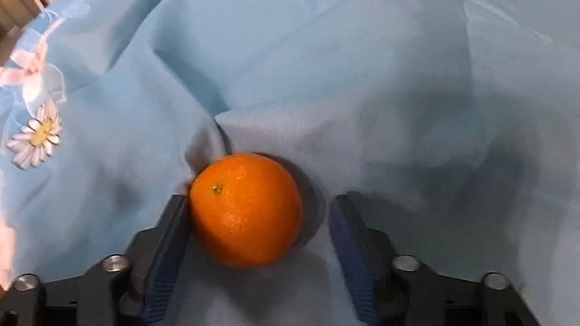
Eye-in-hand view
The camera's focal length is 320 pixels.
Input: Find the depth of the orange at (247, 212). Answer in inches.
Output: 4.1 in
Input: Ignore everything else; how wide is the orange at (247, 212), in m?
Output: 0.040 m
